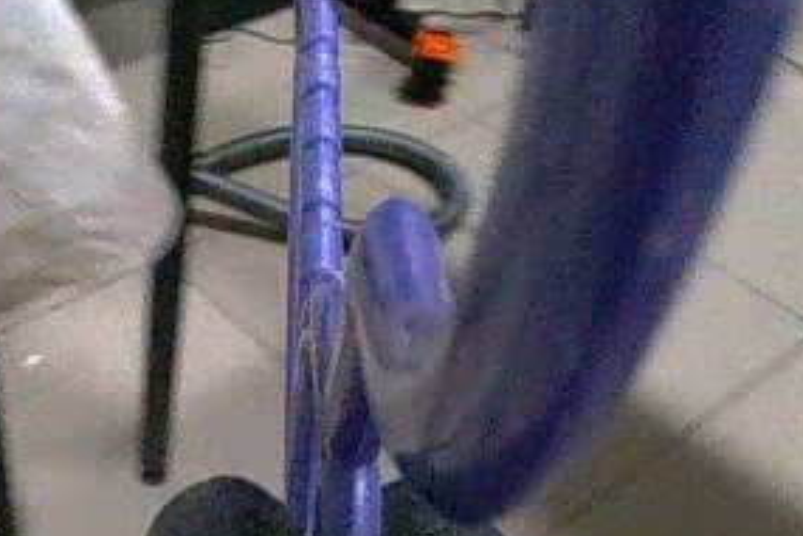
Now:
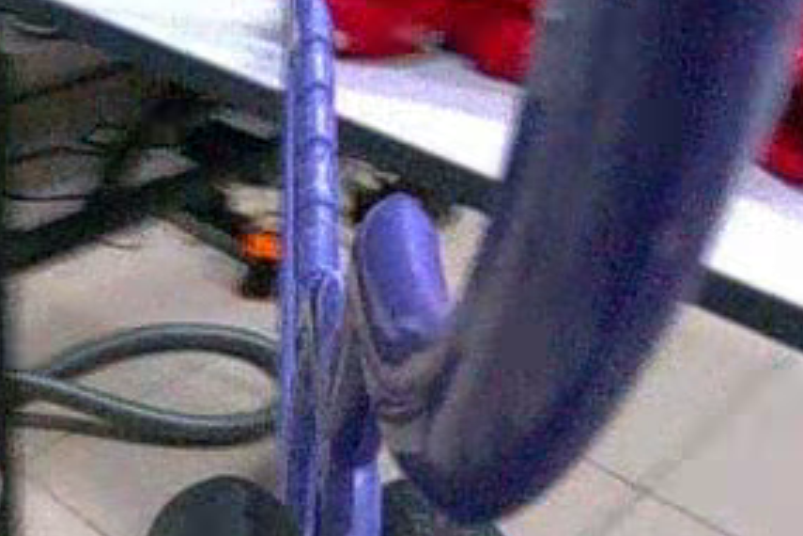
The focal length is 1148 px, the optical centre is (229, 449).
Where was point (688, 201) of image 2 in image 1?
on the gripper
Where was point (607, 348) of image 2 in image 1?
on the gripper
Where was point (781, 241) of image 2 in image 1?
out of view
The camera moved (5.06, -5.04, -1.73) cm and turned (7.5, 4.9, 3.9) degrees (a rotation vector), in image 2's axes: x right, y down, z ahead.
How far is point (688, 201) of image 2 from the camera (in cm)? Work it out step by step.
Same point in image 1: it moves with the camera, so can't triangulate
Estimated depth: about 5.5 cm
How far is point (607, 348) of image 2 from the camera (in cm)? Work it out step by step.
Same point in image 1: it moves with the camera, so can't triangulate
Estimated depth: about 5.7 cm
